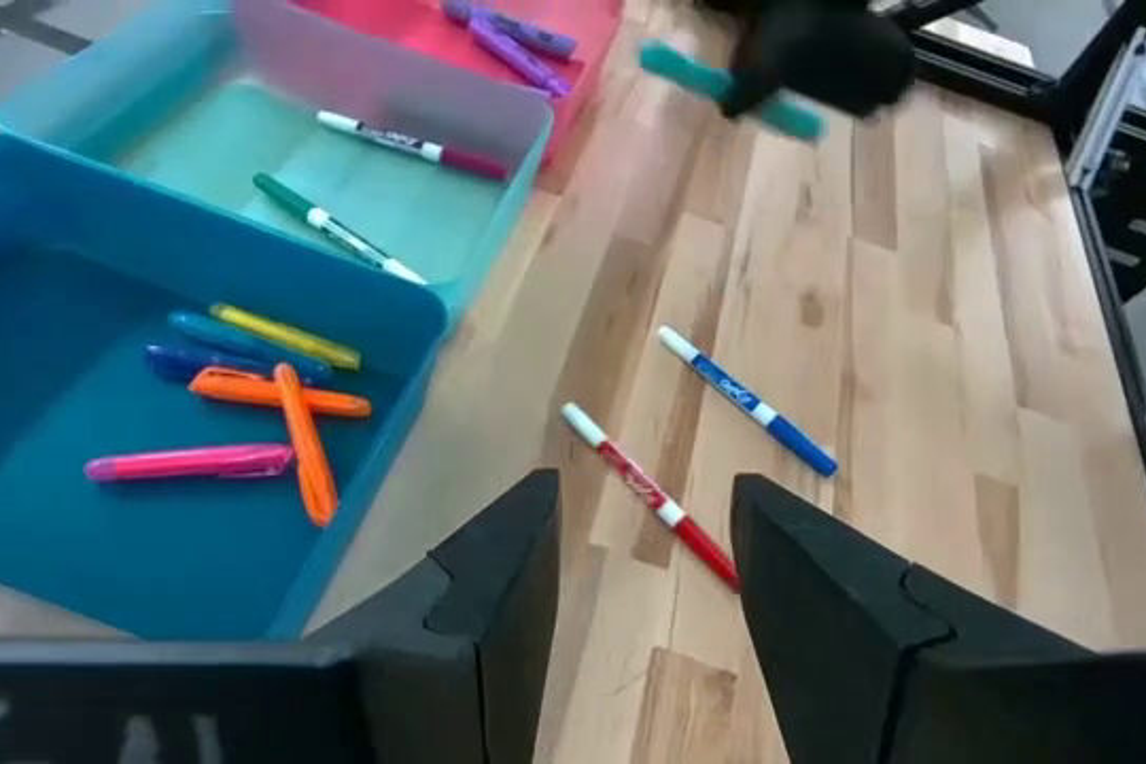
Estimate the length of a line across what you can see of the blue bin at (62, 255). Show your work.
Physical size ≈ 19.0 cm
Edge pixels: (52, 602), (196, 207)
Apparent size = √((196 - 52)² + (602 - 207)²) = 420 px
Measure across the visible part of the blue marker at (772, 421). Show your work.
Physical size ≈ 13.8 cm
Edge pixels: (658, 330), (835, 472)
Apparent size = √((835 - 658)² + (472 - 330)²) = 227 px
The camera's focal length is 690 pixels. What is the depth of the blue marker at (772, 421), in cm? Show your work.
Depth = focal length × physical size / apparent size = 690 × 13.8 / 227 = 41.9 cm
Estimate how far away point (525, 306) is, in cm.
43.5
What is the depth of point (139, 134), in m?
0.43
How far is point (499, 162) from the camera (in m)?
0.49
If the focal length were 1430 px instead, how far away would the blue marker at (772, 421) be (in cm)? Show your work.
Depth = focal length × physical size / apparent size = 1430 × 13.8 / 227 = 86.9 cm
